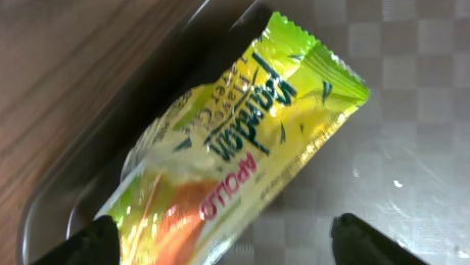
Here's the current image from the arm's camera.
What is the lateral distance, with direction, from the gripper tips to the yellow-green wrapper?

Right by 0.8 centimetres.

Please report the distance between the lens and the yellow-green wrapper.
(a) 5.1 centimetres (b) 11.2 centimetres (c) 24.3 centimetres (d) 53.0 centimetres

(b) 11.2 centimetres

